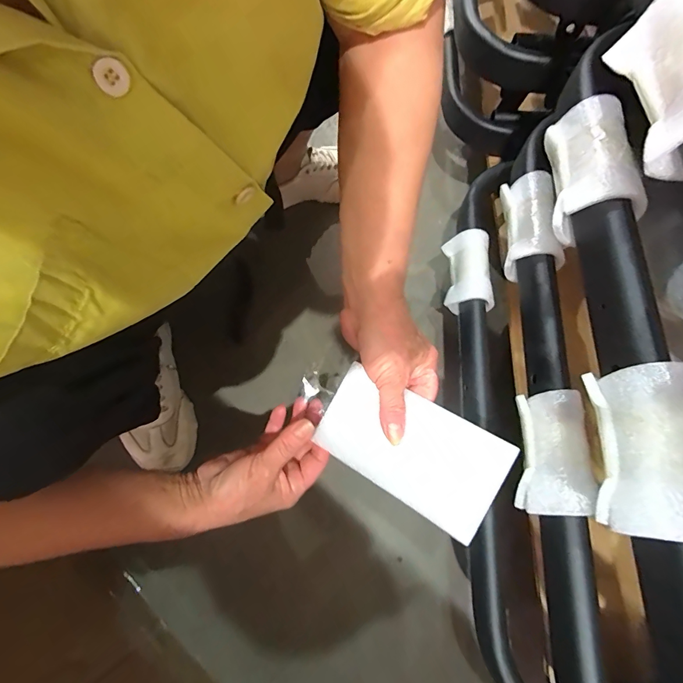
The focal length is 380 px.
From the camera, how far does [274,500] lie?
1.016 feet

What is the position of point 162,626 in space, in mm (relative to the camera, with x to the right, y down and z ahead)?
(-201, 321, 427)

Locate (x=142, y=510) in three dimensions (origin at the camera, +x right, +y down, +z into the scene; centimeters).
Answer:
(-14.3, 12.1, 27.3)

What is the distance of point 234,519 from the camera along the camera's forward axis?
29.5cm

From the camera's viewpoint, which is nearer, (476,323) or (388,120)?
(388,120)

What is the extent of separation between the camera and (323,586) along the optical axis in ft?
1.456

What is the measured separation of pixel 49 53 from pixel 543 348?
319 millimetres

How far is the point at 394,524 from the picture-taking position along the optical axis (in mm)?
464

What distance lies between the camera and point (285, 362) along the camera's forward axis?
0.537 meters

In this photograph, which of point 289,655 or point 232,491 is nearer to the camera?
point 232,491

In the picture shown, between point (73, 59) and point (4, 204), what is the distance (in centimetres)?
5.8

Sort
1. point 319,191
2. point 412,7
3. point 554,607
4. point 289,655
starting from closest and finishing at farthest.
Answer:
point 412,7
point 554,607
point 289,655
point 319,191

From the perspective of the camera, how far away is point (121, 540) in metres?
0.265

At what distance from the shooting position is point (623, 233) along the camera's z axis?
22.3 centimetres

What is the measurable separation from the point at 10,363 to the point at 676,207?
526 mm

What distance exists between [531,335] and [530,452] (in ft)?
0.307

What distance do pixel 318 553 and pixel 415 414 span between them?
0.843 feet

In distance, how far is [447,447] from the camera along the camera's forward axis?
29.6cm

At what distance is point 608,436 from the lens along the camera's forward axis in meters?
0.203

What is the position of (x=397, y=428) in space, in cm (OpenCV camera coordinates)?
(4.4, 6.8, 29.8)

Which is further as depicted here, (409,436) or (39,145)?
(409,436)

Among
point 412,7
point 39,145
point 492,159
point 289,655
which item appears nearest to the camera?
point 39,145

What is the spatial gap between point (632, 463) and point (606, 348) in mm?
68
